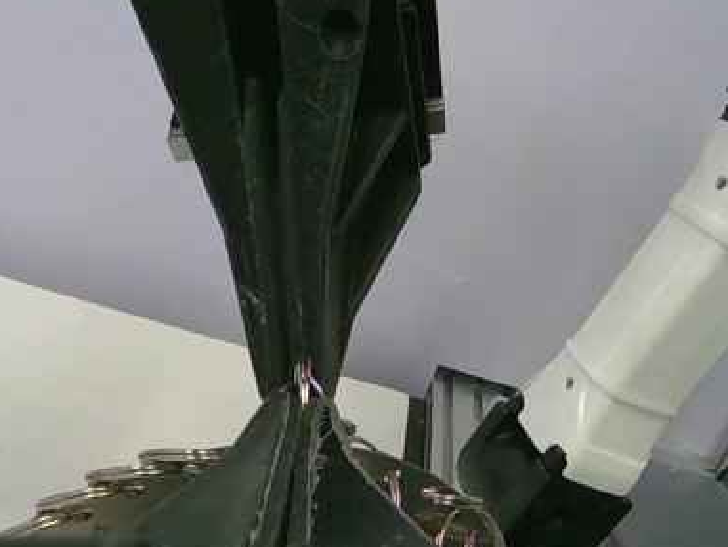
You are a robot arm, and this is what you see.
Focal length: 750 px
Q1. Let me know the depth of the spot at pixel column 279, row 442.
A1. 11.1 cm.

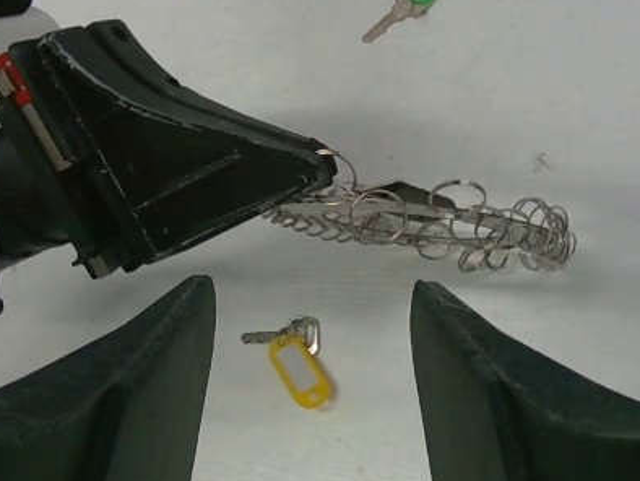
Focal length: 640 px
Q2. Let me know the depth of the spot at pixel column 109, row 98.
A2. 24.4 cm.

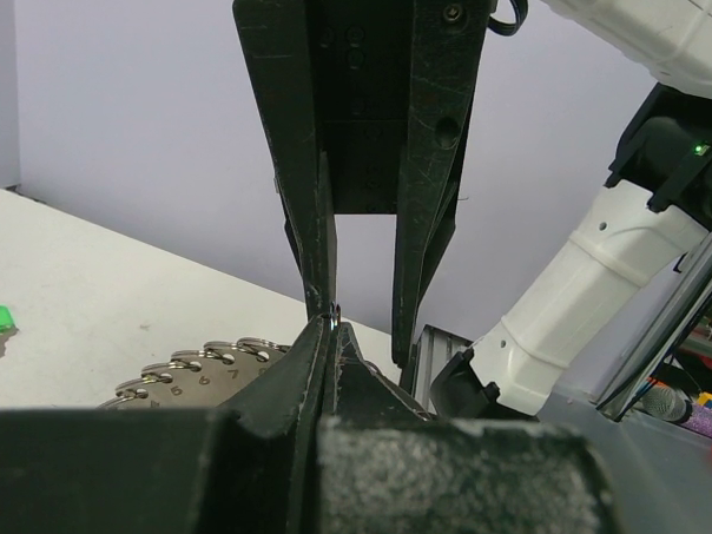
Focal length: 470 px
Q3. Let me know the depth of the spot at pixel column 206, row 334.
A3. 57.4 cm.

